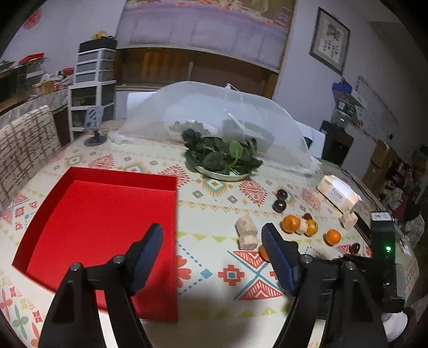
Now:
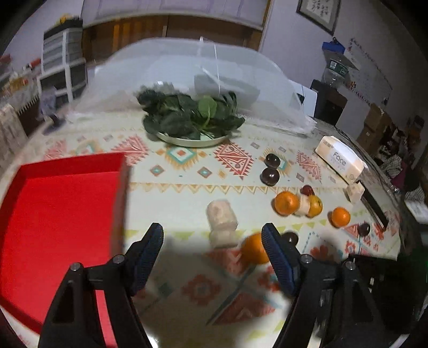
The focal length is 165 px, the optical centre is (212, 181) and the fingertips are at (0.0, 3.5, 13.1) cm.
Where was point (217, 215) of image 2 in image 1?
[244, 226]
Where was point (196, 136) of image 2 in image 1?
[226, 172]
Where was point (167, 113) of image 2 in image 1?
[206, 151]
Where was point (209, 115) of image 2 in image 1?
[237, 156]
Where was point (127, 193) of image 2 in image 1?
[176, 207]
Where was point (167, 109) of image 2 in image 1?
[205, 148]
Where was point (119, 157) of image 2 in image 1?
[173, 180]
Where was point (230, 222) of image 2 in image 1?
[253, 230]
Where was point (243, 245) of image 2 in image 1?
[260, 249]
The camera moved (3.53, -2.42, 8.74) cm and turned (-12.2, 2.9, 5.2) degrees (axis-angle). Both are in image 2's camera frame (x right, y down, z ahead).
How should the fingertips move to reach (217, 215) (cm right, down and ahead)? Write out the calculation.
Match in image 1: (244, 226)
Lens distortion: too large to triangulate
Estimated depth ≈ 16.7 cm
Right of the camera = (x - centre x) * depth / focal length = (217 - 212) * 16.7 / 165 = 0.5 cm
Down from the camera = (y - centre y) * depth / focal length = (215 - 181) * 16.7 / 165 = 3.4 cm
From the fingertips = (right, down, depth) - fingertips = (0.5, 3.4, 16.7) - (0.0, 3.5, 13.1) = (0.5, -0.1, 3.6) cm
Between the fingers? no
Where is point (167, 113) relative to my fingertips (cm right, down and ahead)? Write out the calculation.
Match in image 1: (206, 151)
Lens distortion: too large to triangulate
Estimated depth ≈ 27.9 cm
Right of the camera ≈ -8.3 cm
Down from the camera ≈ -12.7 cm
From the fingertips = (right, down, depth) - fingertips = (-8.3, -12.7, 27.9) - (0.0, 3.5, 13.1) = (-8.3, -16.2, 14.8) cm
Between the fingers? no
